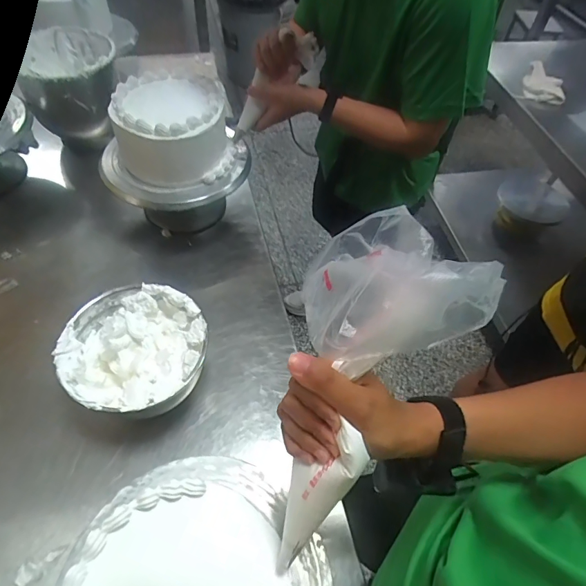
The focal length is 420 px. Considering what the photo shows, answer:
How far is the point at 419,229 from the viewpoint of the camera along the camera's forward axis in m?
0.296

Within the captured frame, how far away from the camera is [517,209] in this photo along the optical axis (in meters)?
1.763

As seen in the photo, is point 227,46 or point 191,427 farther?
point 227,46

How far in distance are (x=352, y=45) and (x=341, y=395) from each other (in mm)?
780

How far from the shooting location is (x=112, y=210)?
103.1 cm

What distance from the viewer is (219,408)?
68.2cm

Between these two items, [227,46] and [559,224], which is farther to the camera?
[227,46]

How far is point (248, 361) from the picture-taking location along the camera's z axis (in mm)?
734

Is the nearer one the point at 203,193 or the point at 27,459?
the point at 27,459

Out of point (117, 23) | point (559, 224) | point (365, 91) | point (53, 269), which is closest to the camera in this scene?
point (53, 269)

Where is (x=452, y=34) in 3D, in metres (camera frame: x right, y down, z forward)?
(0.299, -0.483, 0.782)

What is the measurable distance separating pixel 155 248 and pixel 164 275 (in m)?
0.069

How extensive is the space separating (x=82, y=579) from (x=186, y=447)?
28.9 cm

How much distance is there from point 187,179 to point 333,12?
1.335ft

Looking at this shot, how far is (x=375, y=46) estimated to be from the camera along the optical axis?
0.810 meters

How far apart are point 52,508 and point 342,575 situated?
40.8 centimetres

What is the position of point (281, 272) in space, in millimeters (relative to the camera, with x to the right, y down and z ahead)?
(-48, -86, 1761)

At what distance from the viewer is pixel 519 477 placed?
1.366 ft

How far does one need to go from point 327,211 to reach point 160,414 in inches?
29.88

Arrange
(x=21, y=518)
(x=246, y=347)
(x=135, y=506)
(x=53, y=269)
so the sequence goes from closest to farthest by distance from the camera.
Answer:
(x=135, y=506), (x=21, y=518), (x=246, y=347), (x=53, y=269)

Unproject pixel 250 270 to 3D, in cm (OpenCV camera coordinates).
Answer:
(-8.6, -4.6, 84.9)

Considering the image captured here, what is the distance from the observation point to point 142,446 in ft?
2.096

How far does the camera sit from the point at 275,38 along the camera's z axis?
725 millimetres
